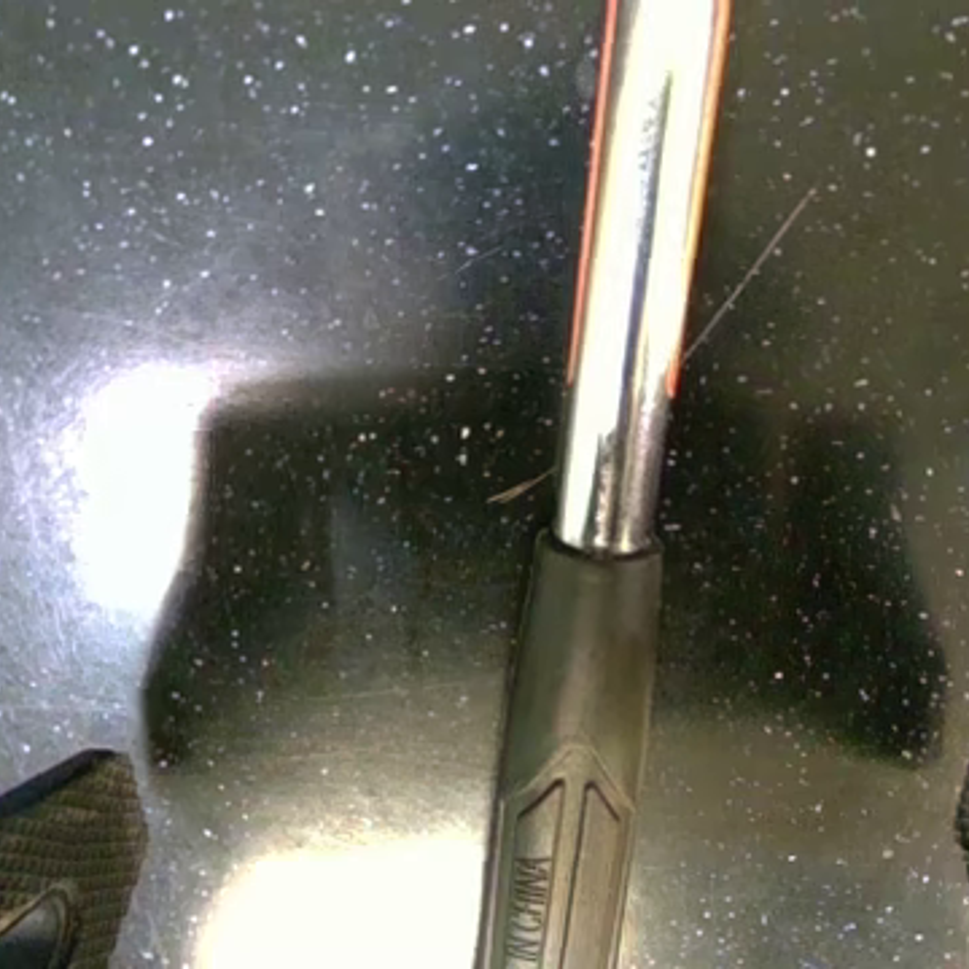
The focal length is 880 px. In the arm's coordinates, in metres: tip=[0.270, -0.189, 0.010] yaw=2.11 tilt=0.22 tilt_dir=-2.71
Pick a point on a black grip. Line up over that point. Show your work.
Black grip: pixel (563, 755)
Going straight down, the gripper lands at: (555, 763)
Error right in the picture ≈ 0.000 m
Error up in the picture ≈ 0.004 m
Picture right, in the arm's axes = (cos(yaw), sin(yaw)) = (cos(2.11), sin(2.11)) = (-0.513, 0.858)
Picture up, in the arm's axes = (-sin(yaw), cos(yaw)) = (-0.858, -0.513)
Move = error right · picture right + error up · picture up = 0.000 · (-0.513, 0.858) + 0.004 · (-0.858, -0.513) = (-0.003, -0.002) m
Target = tip + move = (0.270, -0.189) + (-0.003, -0.002) = (0.267, -0.191) m
Distance to move = √((-0.003)² + (-0.002)²) = 0.004 m
Lined up before moving (within 0.02 m)? 0.004 < 0.02, so yes
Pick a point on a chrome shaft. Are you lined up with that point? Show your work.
Chrome shaft: pixel (639, 243)
Going straight down, the gripper lands at: (555, 763)
Error right in the picture ≈ 0.007 m
Error up in the picture ≈ 0.056 m
Picture right, in the arm's axes = (cos(yaw), sin(yaw)) = (cos(2.11), sin(2.11)) = (-0.513, 0.858)
Picture up, in the arm's axes = (-sin(yaw), cos(yaw)) = (-0.858, -0.513)
Move = error right · picture right + error up · picture up = 0.007 · (-0.513, 0.858) + 0.056 · (-0.858, -0.513) = (-0.052, -0.023) m
Target = tip + move = (0.270, -0.189) + (-0.052, -0.023) = (0.218, -0.212) m
Distance to move = √((-0.052)² + (-0.023)²) = 0.057 m
Lined up (within 0.02 m)? 0.057 ≥ 0.02, so no
